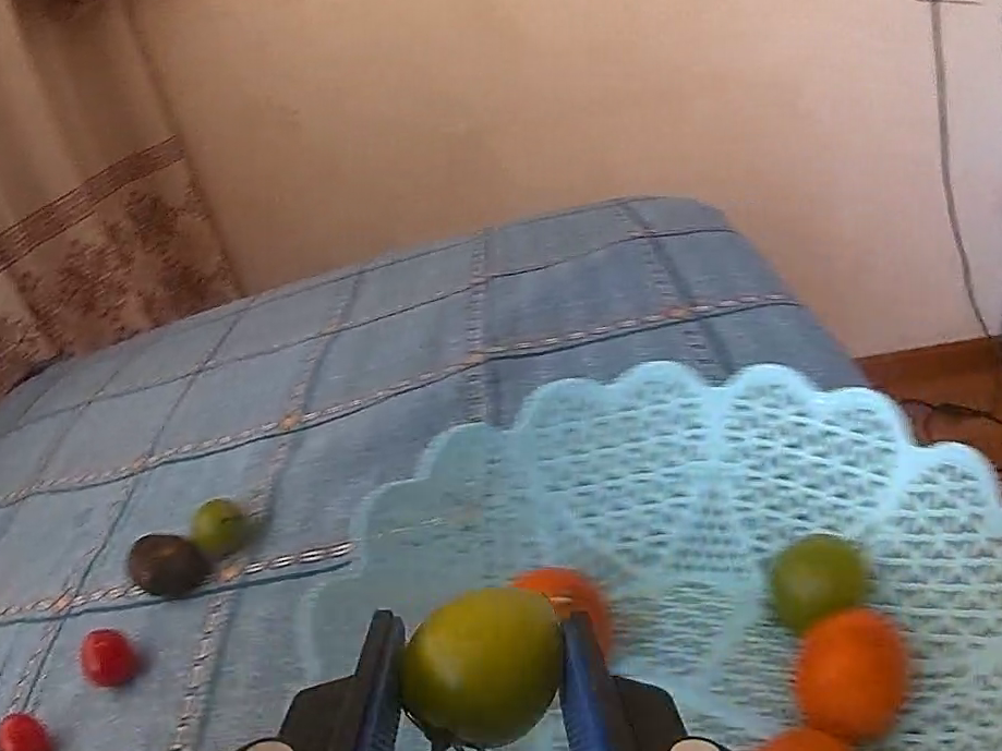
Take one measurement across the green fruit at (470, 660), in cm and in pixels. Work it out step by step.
Real span ≈ 2.6 cm
Endpoints: (447, 603), (505, 743)
Apparent span = √((505 - 447)² + (743 - 603)²) = 152 px
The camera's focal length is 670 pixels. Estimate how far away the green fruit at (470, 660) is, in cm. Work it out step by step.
Distance = focal length · real span / apparent span = 670 · 2.6 / 152 = 11.5 cm
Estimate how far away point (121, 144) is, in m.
1.05
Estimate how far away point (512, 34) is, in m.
1.01
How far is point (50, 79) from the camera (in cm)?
81.7
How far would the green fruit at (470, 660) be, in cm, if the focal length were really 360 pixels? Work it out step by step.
Distance = focal length · real span / apparent span = 360 · 2.6 / 152 = 6.2 cm
